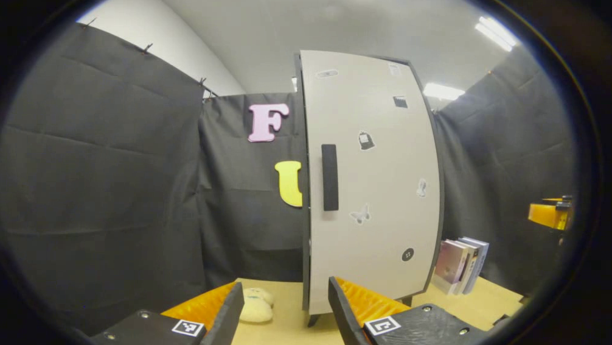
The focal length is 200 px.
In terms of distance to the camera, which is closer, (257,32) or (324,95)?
(324,95)

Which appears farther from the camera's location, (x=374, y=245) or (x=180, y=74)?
(x=180, y=74)

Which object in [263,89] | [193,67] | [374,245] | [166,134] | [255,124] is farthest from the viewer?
[263,89]

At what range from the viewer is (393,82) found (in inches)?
21.37

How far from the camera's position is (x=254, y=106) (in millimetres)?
1438

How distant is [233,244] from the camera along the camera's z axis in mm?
1076

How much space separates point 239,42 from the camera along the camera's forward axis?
2.140 m

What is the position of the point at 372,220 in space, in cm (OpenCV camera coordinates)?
(17.6, 13.8, 47.1)

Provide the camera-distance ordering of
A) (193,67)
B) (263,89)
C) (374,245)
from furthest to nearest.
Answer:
1. (263,89)
2. (193,67)
3. (374,245)

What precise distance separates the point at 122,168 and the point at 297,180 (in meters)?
1.035

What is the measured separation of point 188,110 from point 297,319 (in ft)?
5.206

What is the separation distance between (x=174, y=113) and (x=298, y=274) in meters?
1.453

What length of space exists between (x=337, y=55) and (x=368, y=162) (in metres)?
0.429

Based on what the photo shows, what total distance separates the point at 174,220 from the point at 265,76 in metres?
3.164

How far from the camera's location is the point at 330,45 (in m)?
2.233

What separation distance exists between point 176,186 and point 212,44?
2.630 metres

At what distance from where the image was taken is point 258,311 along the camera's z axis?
1.642ft

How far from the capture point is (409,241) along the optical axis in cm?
46.8

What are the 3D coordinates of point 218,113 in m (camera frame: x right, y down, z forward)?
(-0.687, -0.547, 1.386)

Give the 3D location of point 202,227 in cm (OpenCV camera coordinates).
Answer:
(-66.8, 41.1, 108.9)

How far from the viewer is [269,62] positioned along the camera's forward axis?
106.10 inches

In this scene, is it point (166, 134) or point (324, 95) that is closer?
point (324, 95)

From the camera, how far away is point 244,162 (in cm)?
126.8
